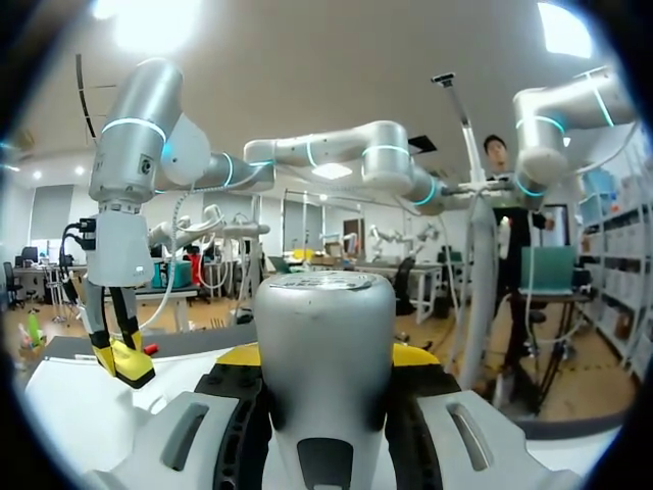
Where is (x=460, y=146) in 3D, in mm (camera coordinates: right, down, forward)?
(2002, -1655, 2632)

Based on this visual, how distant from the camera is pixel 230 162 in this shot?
1.495 feet

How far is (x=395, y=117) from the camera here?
2.244 meters

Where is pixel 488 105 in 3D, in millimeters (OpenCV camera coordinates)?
(1756, -1656, 1510)

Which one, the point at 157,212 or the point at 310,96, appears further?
the point at 157,212

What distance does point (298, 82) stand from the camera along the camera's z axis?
1.659 m

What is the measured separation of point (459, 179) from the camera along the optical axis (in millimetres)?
3932

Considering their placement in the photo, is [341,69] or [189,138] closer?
[189,138]

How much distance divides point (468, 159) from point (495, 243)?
3333 mm

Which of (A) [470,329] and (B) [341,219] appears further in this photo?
(B) [341,219]

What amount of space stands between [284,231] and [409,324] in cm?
339.8

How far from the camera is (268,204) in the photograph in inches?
191.02

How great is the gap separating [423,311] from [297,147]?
9.956 ft

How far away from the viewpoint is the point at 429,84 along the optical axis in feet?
4.948

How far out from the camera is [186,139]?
231 mm

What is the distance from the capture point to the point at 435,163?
11.244 feet

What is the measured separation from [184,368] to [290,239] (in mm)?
4698

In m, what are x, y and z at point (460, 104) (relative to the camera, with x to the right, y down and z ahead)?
(0.493, -0.569, 0.572)

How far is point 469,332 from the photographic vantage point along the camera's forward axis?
0.725 meters

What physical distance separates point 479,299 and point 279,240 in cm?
467.5

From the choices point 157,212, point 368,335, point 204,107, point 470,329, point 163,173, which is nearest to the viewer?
point 368,335

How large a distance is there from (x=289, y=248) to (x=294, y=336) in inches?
194.08

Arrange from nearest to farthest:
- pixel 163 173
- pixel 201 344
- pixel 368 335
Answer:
pixel 368 335
pixel 163 173
pixel 201 344
